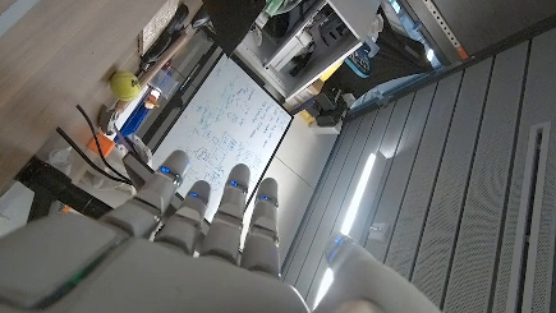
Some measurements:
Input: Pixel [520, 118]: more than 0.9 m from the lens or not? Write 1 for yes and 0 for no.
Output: 1
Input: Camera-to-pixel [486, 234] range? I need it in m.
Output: 1.35
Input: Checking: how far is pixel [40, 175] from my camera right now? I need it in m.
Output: 0.46
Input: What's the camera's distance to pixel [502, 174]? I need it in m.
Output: 1.47
